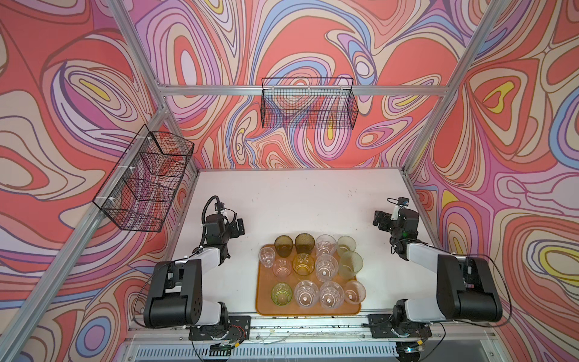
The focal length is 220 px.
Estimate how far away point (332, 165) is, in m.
1.263
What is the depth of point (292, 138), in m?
1.122
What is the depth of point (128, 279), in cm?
75.9
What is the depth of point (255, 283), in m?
0.844
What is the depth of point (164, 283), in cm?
45.2
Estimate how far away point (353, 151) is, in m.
1.194
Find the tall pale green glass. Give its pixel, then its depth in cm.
(350, 263), 87.6 cm
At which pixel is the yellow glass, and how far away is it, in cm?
(303, 264), 87.9 cm
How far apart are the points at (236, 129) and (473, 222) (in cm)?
105.7
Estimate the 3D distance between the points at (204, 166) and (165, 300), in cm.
91.9
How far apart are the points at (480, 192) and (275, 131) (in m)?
0.858
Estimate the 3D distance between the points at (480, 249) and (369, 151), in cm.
63.5
